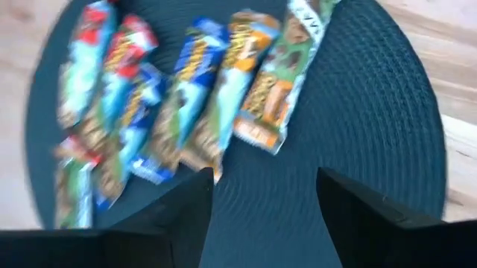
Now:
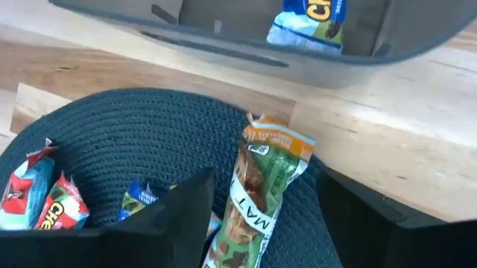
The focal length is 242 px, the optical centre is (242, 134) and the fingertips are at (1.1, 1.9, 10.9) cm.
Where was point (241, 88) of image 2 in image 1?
out of view
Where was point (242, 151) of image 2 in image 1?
out of view
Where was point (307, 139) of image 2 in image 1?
out of view
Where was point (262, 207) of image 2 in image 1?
[317, 9]
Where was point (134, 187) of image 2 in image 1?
[199, 20]
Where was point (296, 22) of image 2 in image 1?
out of view
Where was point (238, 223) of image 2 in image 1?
[295, 27]
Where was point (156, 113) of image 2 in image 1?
out of view
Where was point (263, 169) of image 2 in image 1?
out of view
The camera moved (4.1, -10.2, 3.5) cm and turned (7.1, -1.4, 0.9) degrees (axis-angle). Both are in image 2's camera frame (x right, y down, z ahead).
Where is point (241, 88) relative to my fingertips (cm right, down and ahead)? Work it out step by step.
Same point in image 1: out of view, so can't triangulate
Depth by eye ≈ 15.3 cm
Right of the camera = (x − centre x) × depth / focal length = (241 − 242) × 15.3 / 242 = -0.1 cm
Down from the camera = (y − centre y) × depth / focal length = (88 − 134) × 15.3 / 242 = -2.9 cm
From the fingertips = (right, down, depth) − fingertips = (-0.1, -2.9, 15.3) − (1.1, 1.9, 10.9) = (-1.2, -4.8, 4.4) cm
Would closing now pinch that exact spot? no
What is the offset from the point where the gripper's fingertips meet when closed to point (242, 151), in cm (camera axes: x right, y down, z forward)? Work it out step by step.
Same point in image 1: out of view, so can't triangulate
Depth by eye ≈ 13.7 cm
Right of the camera = (x − centre x) × depth / focal length = (242 − 242) × 13.7 / 242 = 0.0 cm
Down from the camera = (y − centre y) × depth / focal length = (151 − 134) × 13.7 / 242 = 1.0 cm
From the fingertips = (right, down, depth) − fingertips = (0.0, 1.0, 13.7) − (1.1, 1.9, 10.9) = (-1.1, -0.9, 2.8) cm
Would closing now pinch that exact spot? no
